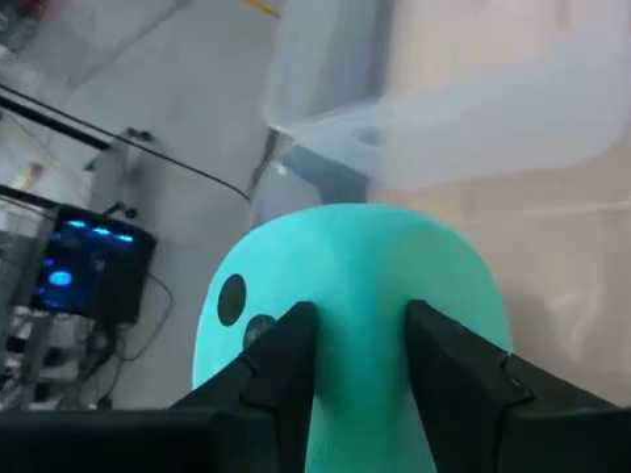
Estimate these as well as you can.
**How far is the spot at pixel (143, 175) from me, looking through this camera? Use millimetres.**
2587 millimetres

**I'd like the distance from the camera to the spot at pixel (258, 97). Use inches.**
79.3 inches

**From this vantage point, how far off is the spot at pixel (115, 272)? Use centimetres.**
207.7 centimetres

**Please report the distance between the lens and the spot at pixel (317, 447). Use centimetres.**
9.4 centimetres

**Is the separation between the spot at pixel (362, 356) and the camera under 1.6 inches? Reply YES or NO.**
NO

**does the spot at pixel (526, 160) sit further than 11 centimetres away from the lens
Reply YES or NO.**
YES

